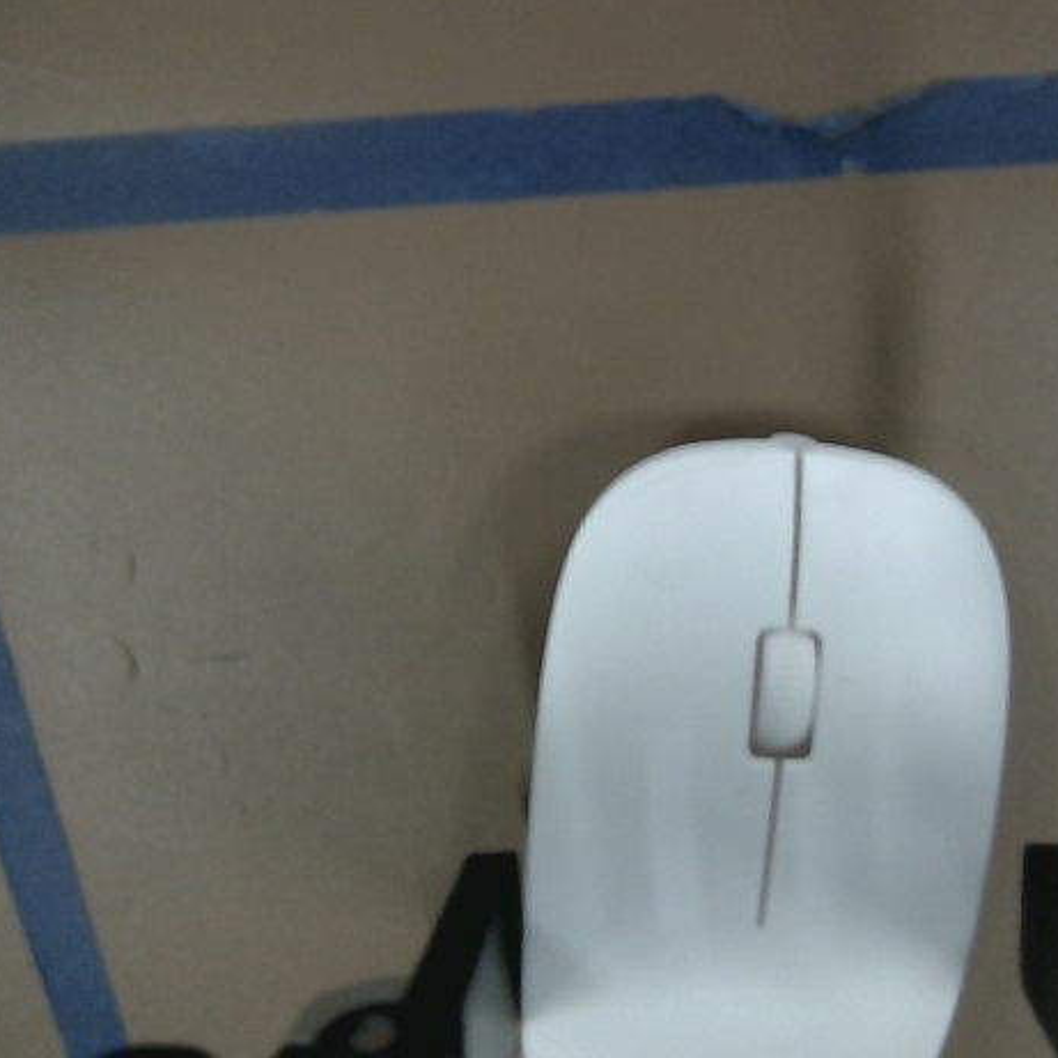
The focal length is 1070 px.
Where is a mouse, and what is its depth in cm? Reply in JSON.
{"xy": [772, 703], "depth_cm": 12.7}
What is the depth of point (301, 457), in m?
0.135
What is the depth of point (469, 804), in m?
0.155
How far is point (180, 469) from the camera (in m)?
0.135
